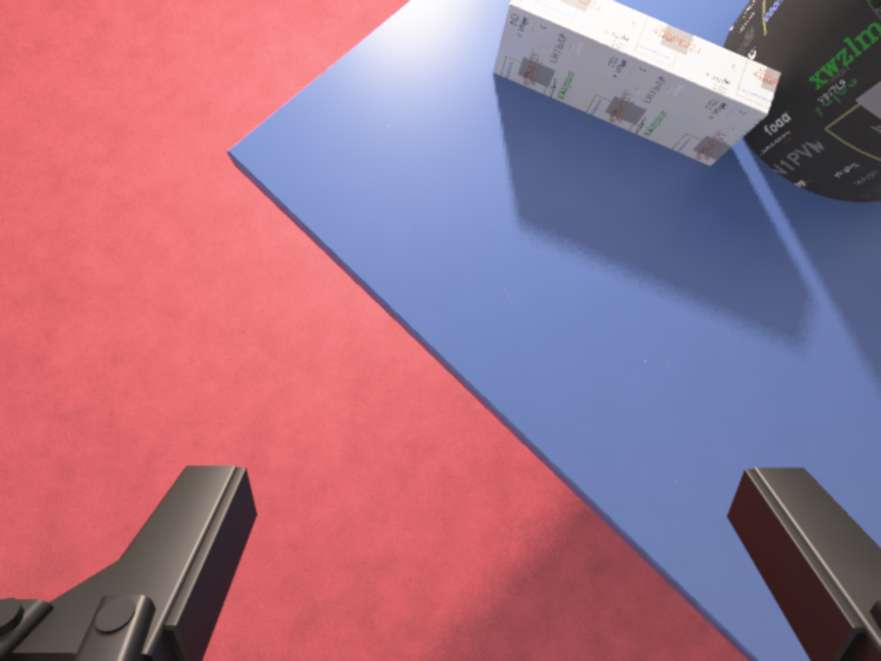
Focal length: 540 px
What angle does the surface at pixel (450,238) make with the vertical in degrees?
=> 90
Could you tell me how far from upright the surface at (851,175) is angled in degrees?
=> 3
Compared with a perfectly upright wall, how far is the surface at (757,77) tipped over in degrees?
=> 90
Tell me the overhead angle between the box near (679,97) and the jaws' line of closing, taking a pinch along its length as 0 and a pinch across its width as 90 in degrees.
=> 23
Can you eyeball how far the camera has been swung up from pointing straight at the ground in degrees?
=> 12
